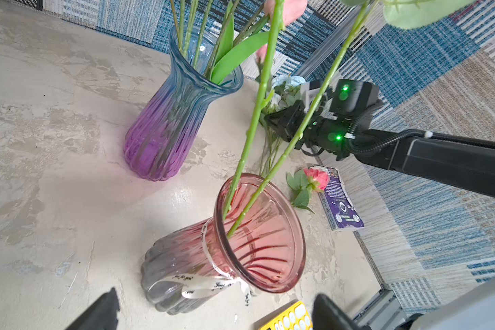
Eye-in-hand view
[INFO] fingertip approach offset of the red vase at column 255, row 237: 13 centimetres
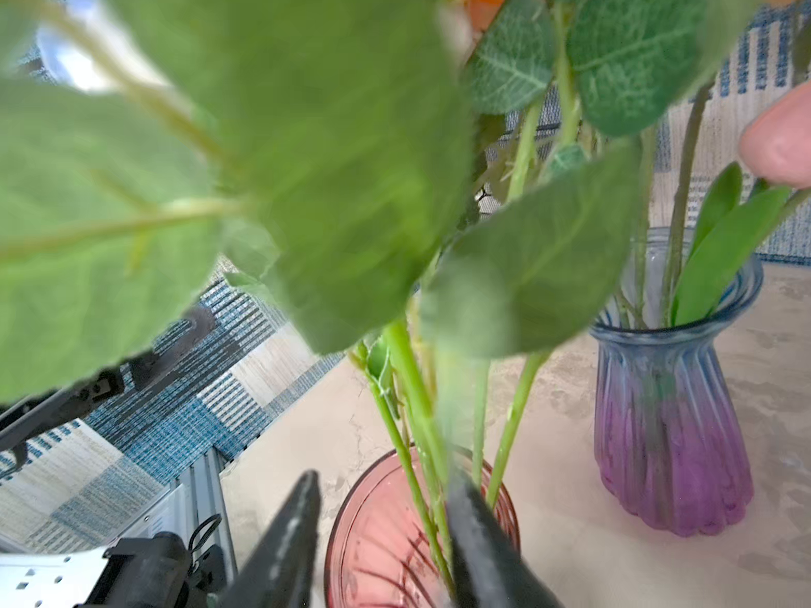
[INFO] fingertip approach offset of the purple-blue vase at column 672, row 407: 11 centimetres
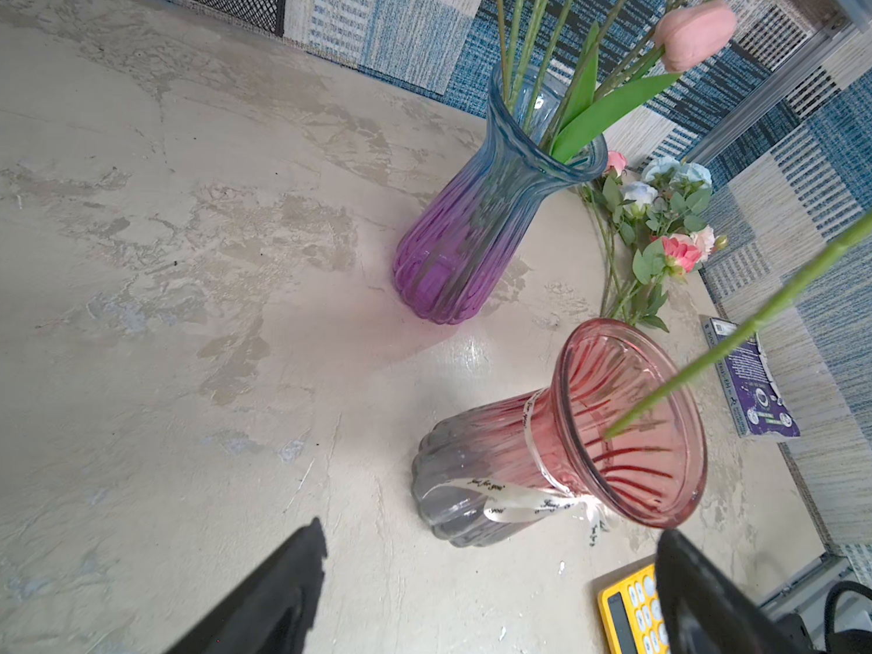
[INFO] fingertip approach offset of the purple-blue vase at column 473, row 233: 26 centimetres
